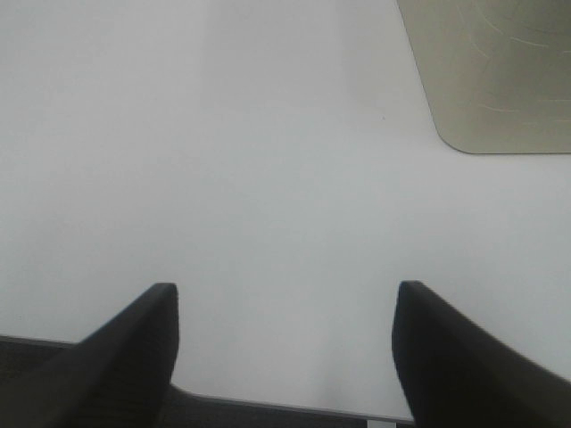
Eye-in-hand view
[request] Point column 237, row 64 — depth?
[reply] Somewhere near 18.4 inches.
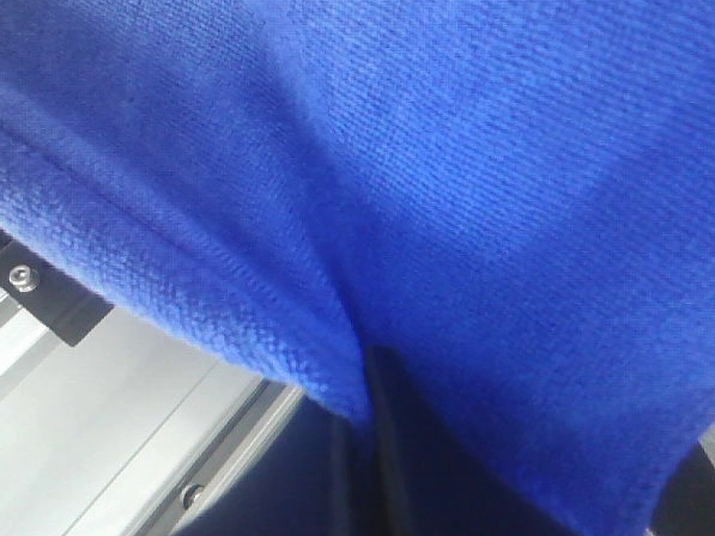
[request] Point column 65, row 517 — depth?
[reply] Somewhere near 11.7 inches.
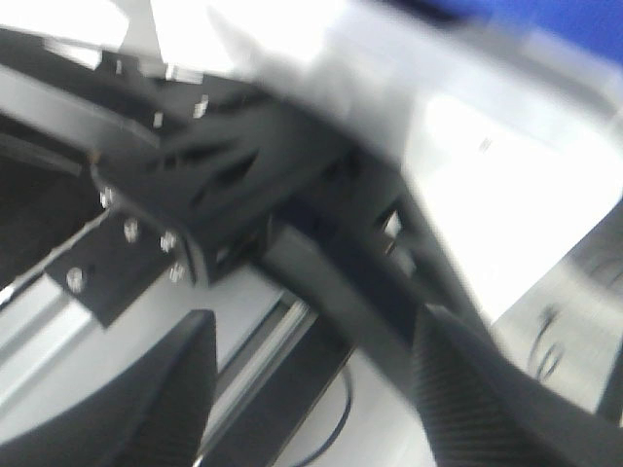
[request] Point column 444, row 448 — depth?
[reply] Somewhere near 3.9 inches.
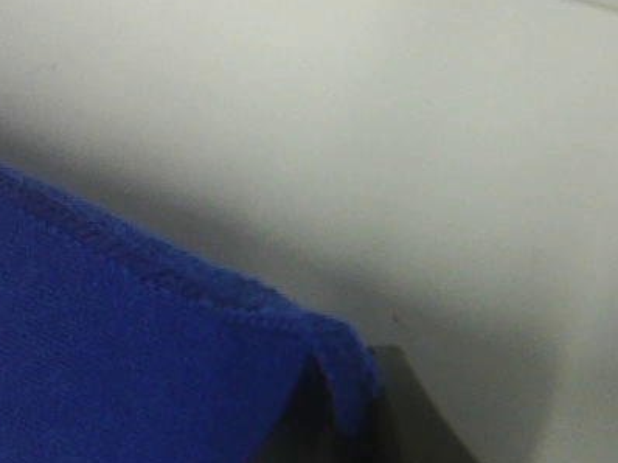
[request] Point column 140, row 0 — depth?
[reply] Somewhere near 8.9 inches.
